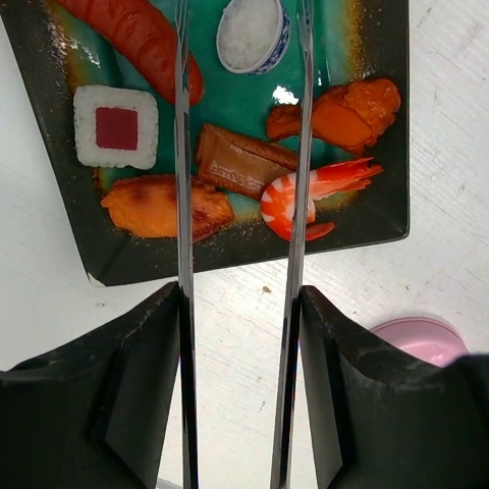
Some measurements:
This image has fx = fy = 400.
how much distance between gripper fingers and the shrimp at column 347, row 175 -> My estimate: 11.6 centimeters.
Relative to the TCP, is the red sausage off to the right? True or false? -> false
Along the direction of approach, how far does the red sausage lie ahead of the tips? -> 12.4 centimeters forward.
